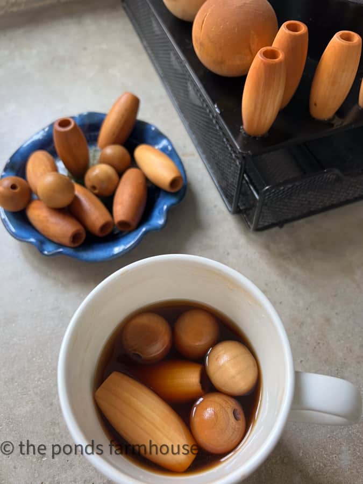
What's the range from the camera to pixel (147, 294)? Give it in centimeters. 28.9 centimeters
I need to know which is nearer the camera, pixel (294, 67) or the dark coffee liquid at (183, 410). the dark coffee liquid at (183, 410)
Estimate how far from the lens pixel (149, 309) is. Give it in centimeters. 29.7 centimeters
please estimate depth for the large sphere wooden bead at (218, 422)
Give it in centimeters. 26.7 centimeters
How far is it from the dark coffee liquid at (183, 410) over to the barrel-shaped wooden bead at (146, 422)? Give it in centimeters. 2.5 centimeters
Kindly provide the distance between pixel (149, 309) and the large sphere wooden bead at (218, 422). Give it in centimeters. 6.1 centimeters
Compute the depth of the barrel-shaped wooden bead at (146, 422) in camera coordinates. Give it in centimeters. 26.1 centimeters
